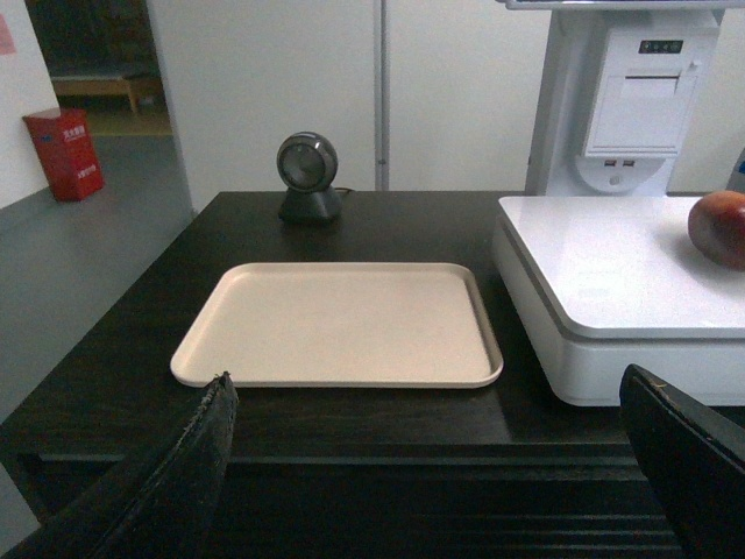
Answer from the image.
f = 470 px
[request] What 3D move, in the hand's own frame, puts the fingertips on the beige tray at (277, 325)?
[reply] 11.8 cm left, 21.3 cm down, 33.2 cm forward
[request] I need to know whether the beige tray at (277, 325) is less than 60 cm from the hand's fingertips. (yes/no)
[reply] Yes
